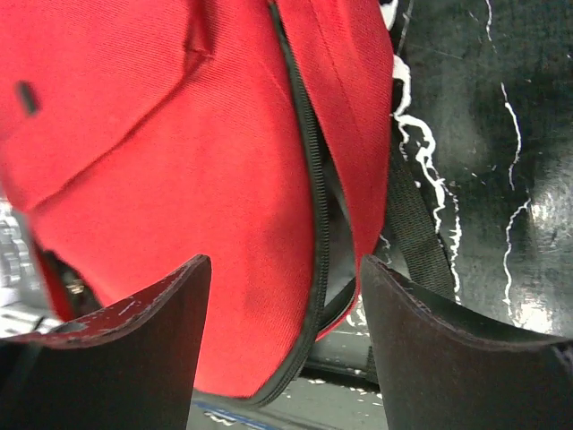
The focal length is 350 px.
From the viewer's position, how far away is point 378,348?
0.12 m

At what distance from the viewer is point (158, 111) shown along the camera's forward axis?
0.20 m

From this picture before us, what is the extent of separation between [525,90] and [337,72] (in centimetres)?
9.3

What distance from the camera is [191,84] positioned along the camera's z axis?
185 millimetres

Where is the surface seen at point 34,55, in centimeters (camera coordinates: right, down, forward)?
(-18.4, -11.8, 24.9)

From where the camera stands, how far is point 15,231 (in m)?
0.54

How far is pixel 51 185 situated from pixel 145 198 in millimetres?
85

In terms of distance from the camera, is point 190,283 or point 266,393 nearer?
point 190,283

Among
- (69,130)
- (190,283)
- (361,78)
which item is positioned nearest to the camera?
(190,283)

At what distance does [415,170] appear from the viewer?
0.676ft

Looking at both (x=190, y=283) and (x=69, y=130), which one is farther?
(x=69, y=130)

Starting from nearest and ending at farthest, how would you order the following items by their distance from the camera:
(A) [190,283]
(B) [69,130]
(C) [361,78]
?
(A) [190,283], (C) [361,78], (B) [69,130]

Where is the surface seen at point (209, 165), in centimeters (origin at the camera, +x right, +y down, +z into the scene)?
(-4.5, -3.0, 19.6)

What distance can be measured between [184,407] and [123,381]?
4.7 cm

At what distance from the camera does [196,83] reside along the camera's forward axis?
0.602 feet

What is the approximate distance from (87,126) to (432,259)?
9.23 inches

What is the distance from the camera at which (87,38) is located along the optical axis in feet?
0.70

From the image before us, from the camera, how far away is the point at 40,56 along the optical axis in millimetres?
246

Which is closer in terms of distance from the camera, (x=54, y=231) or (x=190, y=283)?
(x=190, y=283)

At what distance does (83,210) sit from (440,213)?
0.24 m

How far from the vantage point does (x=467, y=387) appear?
0.204 ft

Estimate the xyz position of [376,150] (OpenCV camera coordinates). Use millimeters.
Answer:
(44, -34, 177)

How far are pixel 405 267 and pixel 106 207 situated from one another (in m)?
0.21
